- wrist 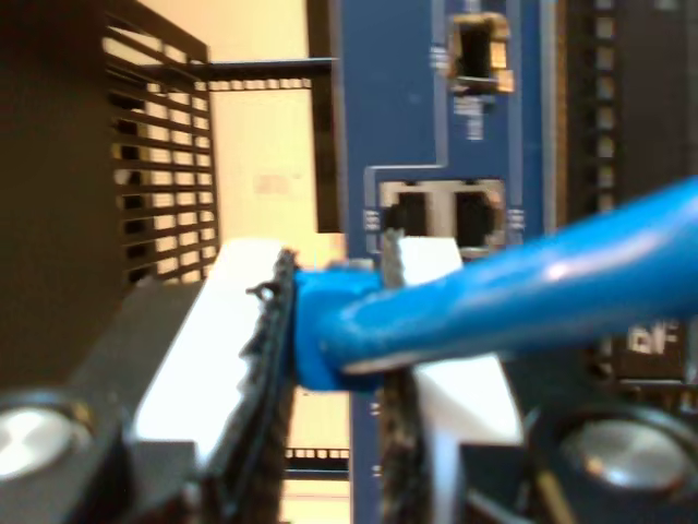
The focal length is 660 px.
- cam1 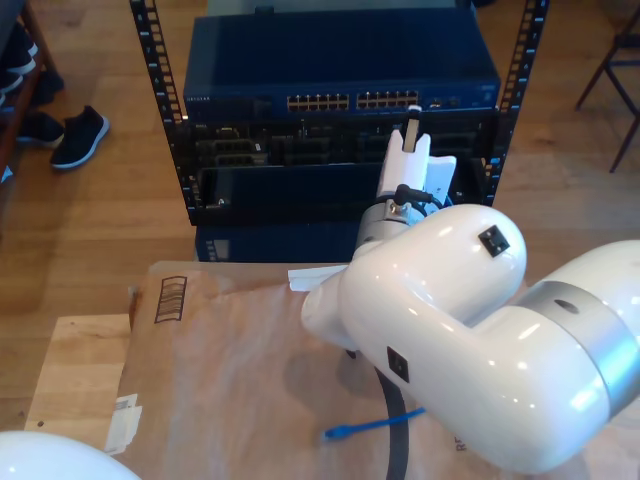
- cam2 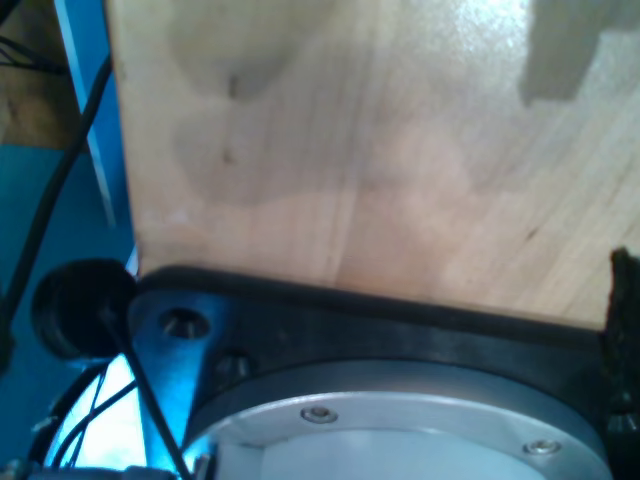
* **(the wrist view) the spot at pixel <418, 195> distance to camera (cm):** 14.6
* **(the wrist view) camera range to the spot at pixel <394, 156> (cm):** 14.5
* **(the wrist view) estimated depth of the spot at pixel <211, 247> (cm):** 54.2
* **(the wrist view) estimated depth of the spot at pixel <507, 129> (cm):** 14.3
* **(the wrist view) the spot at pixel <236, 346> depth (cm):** 7.7
